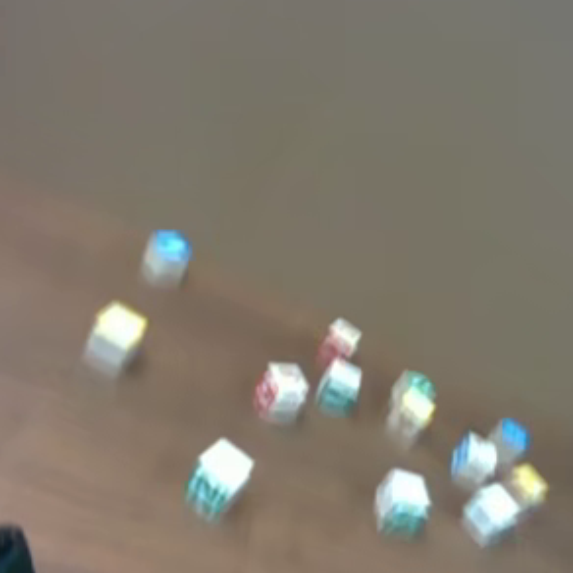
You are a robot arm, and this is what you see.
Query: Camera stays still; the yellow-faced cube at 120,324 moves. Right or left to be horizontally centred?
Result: right
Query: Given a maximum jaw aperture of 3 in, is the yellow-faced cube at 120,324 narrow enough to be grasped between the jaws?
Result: yes
